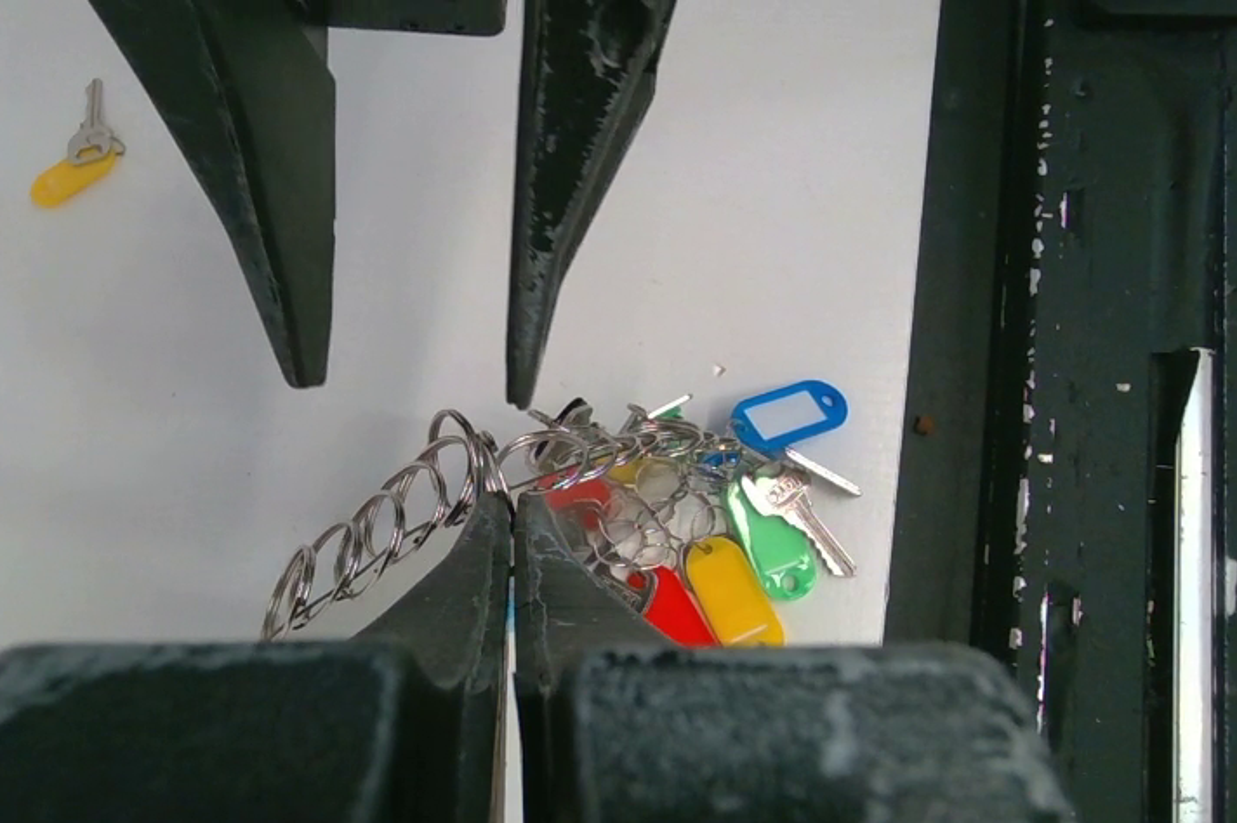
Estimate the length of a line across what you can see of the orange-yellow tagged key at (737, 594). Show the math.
Physical span ≈ 2.3 cm
Endpoints: (703, 612), (759, 583)
Apparent span = √((759 − 703)² + (612 − 583)²) = 63 px
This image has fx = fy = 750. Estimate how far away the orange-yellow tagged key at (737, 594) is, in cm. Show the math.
Distance from the camera = focal length × physical span ÷ apparent span = 750 × 2.3 ÷ 63 = 27.4 cm
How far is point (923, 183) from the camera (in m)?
0.302
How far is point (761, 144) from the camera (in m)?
0.317
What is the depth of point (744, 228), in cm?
30.9
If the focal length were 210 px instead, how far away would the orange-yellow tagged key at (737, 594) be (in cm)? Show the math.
Distance from the camera = focal length × physical span ÷ apparent span = 210 × 2.3 ÷ 63 = 7.7 cm
